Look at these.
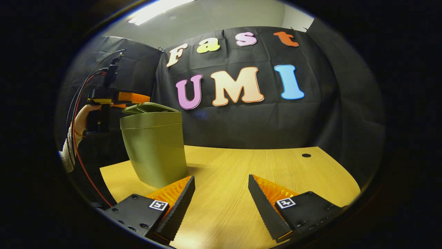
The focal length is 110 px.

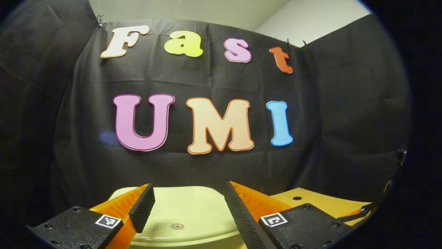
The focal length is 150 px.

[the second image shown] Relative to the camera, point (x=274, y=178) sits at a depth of 0.778 m.
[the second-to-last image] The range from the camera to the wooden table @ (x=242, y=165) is 0.459 m.
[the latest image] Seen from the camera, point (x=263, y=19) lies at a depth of 1.455 m.
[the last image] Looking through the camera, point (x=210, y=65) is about 0.744 m away.
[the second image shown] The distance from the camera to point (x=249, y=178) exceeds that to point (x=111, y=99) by 0.185 m.
